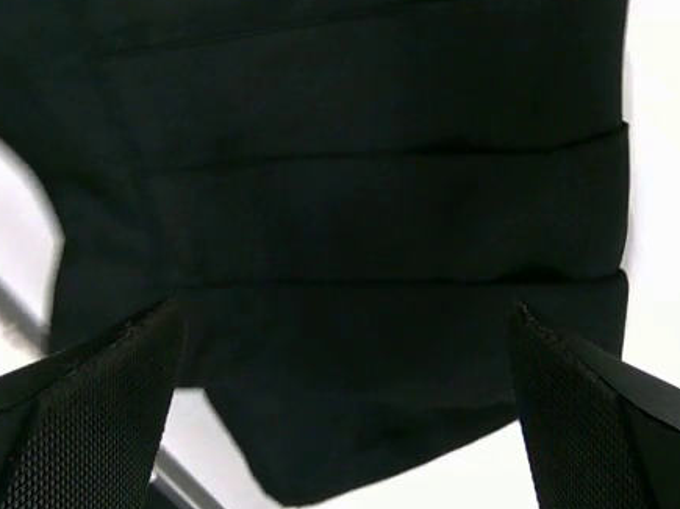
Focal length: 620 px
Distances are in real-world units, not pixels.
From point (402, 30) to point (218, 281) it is 4.2 inches.
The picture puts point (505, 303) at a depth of 8.1 inches.
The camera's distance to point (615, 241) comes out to 8.0 inches.
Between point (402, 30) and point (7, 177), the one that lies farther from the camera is point (7, 177).
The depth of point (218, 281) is 8.7 inches.
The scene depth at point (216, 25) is 7.0 inches.
